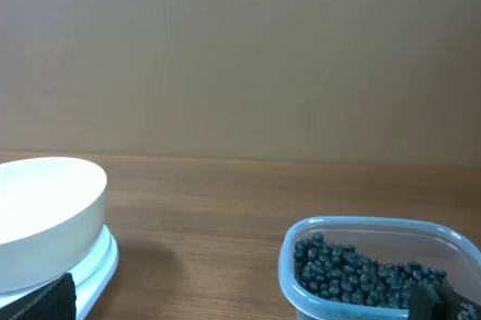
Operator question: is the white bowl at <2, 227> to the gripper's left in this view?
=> yes
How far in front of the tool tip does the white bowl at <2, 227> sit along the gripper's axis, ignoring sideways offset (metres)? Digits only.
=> 0.236
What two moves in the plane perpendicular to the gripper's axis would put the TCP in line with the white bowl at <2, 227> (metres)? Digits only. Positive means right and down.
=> (-0.259, 0.139)
